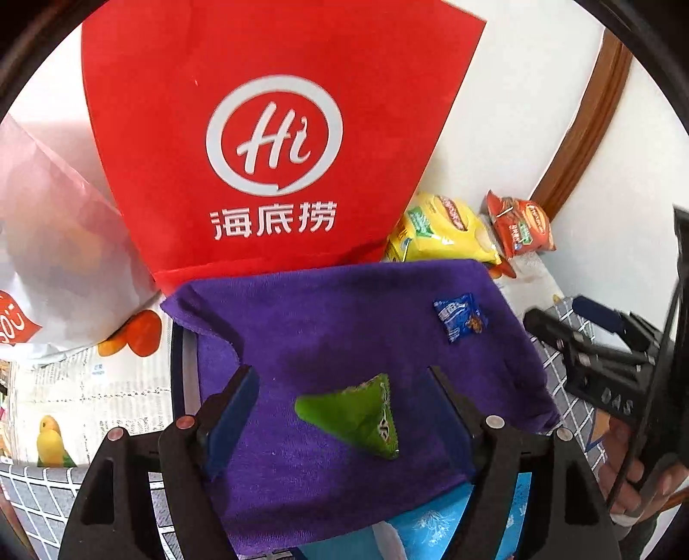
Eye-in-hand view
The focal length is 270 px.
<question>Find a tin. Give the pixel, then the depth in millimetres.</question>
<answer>I can't answer that: there isn't a tin in the photo.</answer>
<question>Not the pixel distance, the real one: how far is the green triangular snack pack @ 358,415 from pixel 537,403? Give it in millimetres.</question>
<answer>199 mm.</answer>
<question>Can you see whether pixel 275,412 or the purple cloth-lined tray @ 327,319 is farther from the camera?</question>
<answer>The purple cloth-lined tray @ 327,319.</answer>
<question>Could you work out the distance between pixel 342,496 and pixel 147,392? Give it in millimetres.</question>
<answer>183 mm.</answer>
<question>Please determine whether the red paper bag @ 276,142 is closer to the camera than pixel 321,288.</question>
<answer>Yep.</answer>
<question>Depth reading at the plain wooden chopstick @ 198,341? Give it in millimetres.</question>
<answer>No plain wooden chopstick in view, so I can't say.</answer>
